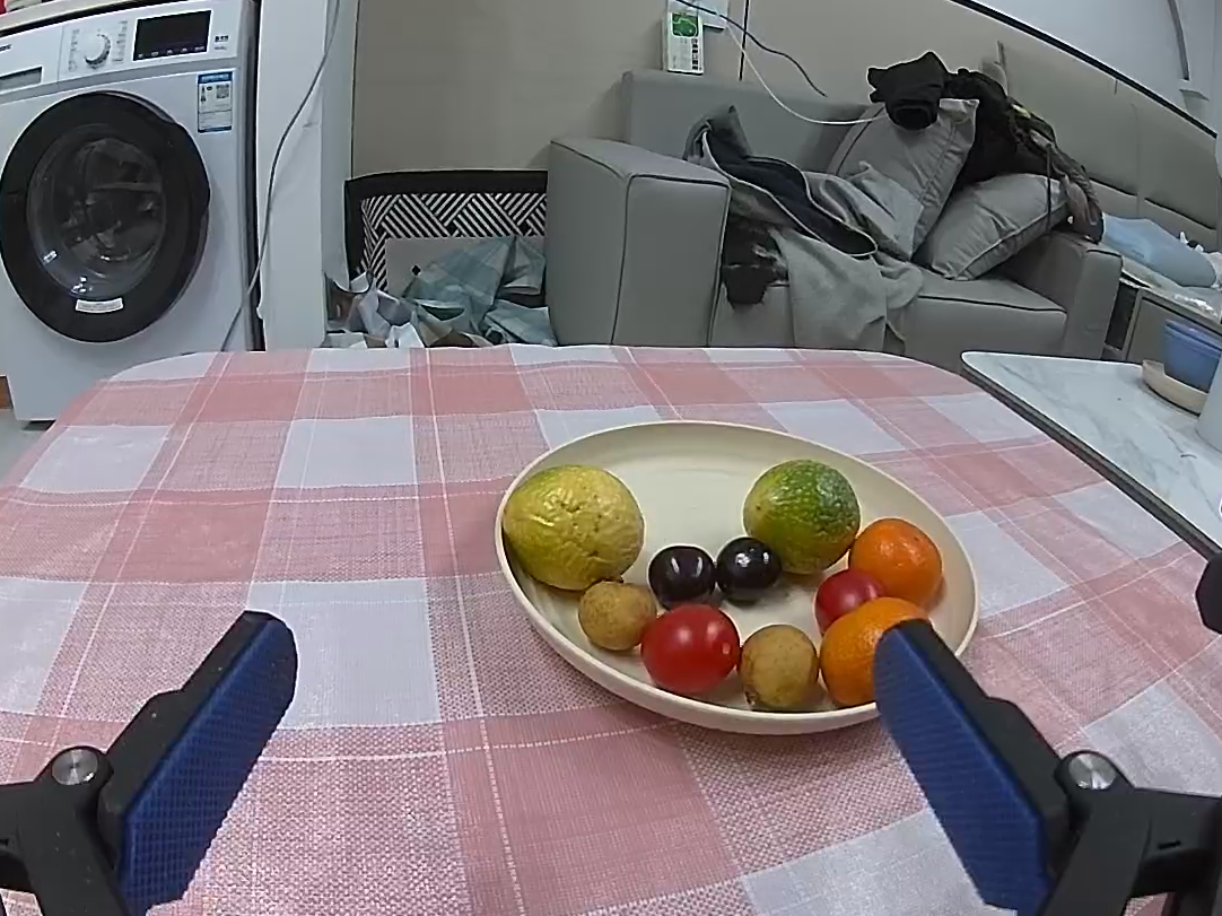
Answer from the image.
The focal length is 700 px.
Q1. Compute the norm of the vector from the washing machine at 118,208 to the tablecloth at 377,524. Round it.
A1. 1.33 m

Q2. Jaw opening for the yellow citrus at 572,526? Round it.
A2. 0.05 m

Q3. How far do you reckon the cream plate at 694,451 is from the grey sofa at 983,320? Round it.
A3. 1.26 m

Q4. Is the grey sofa at 983,320 farther from the camera than the marble side table at 1100,411, or is it the other way around?
A4. the grey sofa

Q5. Tell me the distance between the green citrus at 801,502 and the yellow citrus at 572,526. Round it.
A5. 0.09 m

